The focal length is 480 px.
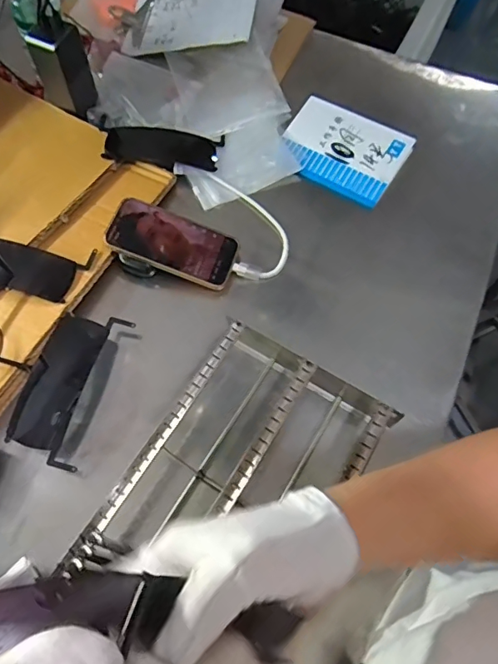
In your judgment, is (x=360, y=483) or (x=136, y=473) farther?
(x=136, y=473)

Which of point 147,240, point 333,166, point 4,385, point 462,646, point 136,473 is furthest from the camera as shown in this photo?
point 333,166

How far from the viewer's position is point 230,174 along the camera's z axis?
2.241 ft

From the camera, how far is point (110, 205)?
0.64 metres

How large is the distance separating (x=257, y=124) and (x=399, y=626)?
0.63 m

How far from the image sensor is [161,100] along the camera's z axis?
715 mm

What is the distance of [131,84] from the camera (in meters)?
0.71

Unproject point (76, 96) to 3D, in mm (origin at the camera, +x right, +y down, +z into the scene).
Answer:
(-240, -327, 672)

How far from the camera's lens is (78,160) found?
25.53 inches

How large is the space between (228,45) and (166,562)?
72.8 cm

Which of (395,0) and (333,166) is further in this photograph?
(395,0)

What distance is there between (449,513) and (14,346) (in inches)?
18.26

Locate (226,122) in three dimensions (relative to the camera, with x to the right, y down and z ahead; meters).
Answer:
(-0.034, -0.307, 0.707)

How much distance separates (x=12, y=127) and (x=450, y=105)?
0.65m

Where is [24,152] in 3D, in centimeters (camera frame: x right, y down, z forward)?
(-30.3, -24.2, 65.1)

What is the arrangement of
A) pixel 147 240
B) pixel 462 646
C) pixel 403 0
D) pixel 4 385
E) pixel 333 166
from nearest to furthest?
pixel 462 646
pixel 4 385
pixel 147 240
pixel 333 166
pixel 403 0

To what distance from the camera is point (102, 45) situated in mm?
764

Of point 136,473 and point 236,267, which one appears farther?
point 236,267

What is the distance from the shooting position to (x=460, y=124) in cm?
72.5

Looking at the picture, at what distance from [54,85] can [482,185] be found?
624 mm

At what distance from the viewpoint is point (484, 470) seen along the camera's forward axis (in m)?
0.29

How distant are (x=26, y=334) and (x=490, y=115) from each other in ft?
2.34

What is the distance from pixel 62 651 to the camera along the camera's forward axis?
165 millimetres
